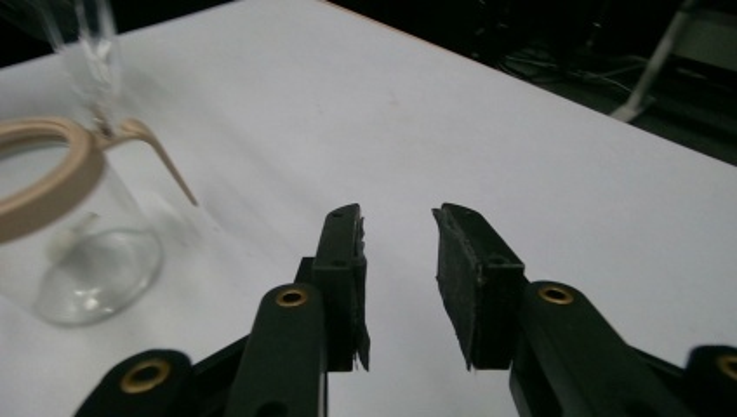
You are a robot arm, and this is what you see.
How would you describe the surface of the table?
The table surface is plain white and appears smooth.
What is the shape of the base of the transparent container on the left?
Round
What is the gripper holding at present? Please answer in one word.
Nothing
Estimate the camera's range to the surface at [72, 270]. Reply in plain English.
I'd estimate 7.6 inches.
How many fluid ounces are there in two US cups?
16 fluid ounces
